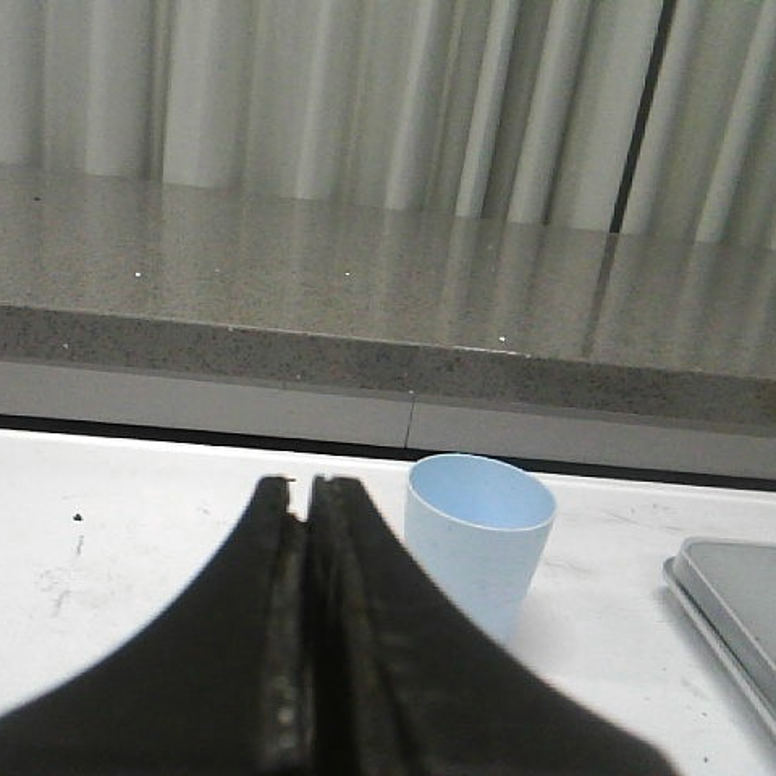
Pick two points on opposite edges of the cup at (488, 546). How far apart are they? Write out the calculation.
True size ≈ 6.7 cm
Endpoints: (404, 514), (535, 565)
Size in pixels = √((535 - 404)² + (565 - 514)²) = 141 px
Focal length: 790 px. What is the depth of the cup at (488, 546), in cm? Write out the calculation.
Depth = focal length × true size / size in pixels = 790 × 6.7 / 141 = 37.5 cm
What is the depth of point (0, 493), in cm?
50.4
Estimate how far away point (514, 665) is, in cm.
7.2
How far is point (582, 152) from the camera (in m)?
1.170
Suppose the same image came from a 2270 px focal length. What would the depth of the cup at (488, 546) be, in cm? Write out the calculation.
Depth = focal length × true size / size in pixels = 2270 × 6.7 / 141 = 107.9 cm
